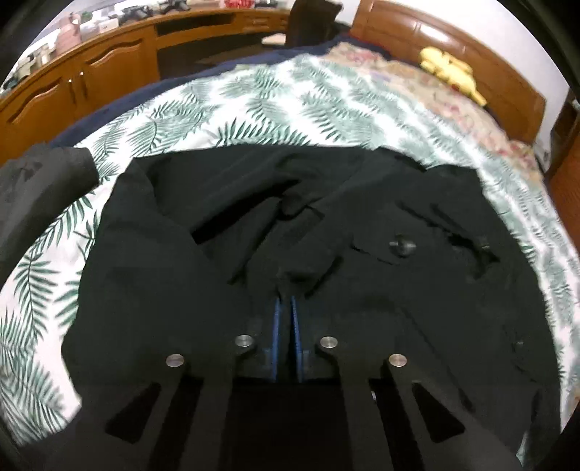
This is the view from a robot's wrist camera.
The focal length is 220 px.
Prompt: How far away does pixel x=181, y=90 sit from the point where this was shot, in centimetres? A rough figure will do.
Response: 36 cm

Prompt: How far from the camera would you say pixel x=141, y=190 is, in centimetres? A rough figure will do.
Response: 14 cm

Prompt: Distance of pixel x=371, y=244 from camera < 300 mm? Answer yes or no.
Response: yes

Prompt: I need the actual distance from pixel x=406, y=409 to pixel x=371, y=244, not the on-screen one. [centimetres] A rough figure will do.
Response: 15 cm

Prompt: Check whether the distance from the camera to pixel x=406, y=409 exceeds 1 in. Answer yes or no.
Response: yes

